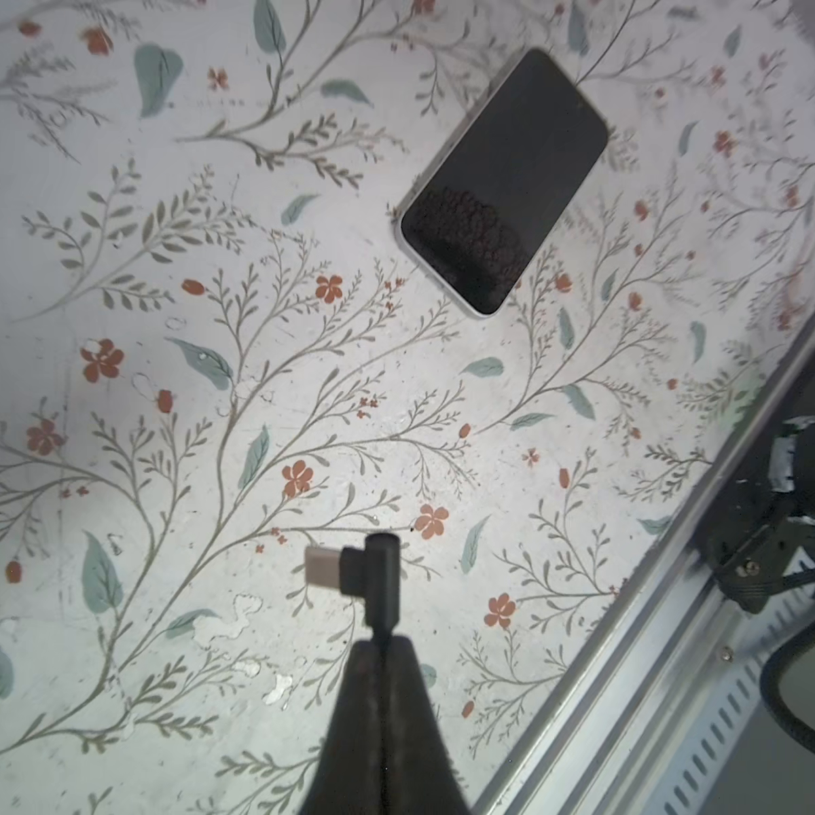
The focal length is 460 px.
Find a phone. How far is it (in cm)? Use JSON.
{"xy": [507, 174], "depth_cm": 24.5}
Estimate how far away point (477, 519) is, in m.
0.24
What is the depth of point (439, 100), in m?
0.24
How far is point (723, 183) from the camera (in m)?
0.31
